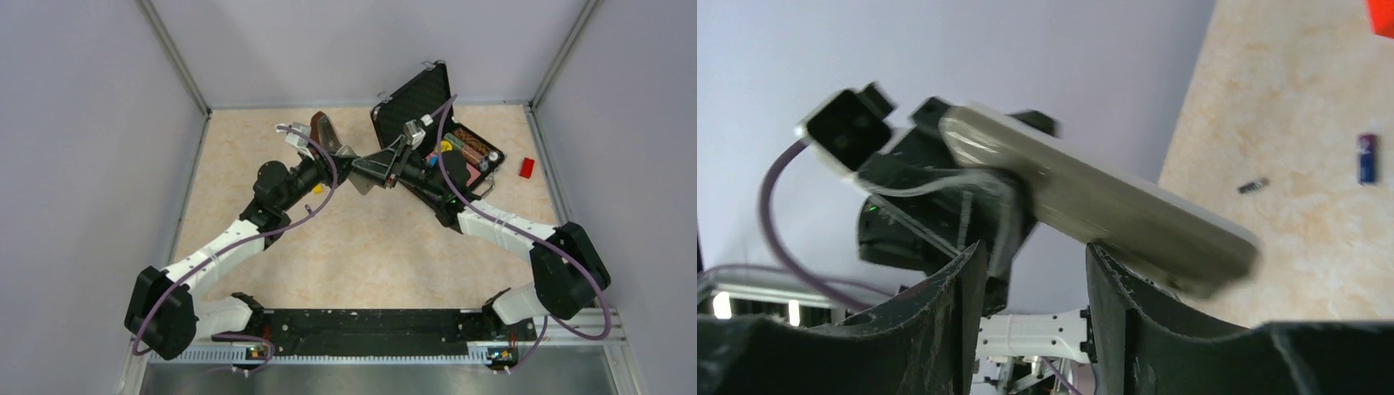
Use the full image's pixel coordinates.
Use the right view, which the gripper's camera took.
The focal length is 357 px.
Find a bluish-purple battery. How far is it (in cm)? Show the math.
Position in the image: (1367, 158)
Edge pixels: (1367, 133), (1367, 183)
Size in pixels = 183 - 133 = 50 px
Physical size ≈ 4.3 cm
Depth = focal length × physical size / size in pixels = 357 × 4.3 / 50 = 30.7 cm
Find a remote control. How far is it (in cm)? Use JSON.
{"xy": [1099, 202], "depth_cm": 12.9}
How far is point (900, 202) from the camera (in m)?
0.200
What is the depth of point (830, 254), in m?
0.785
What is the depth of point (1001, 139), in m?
0.138
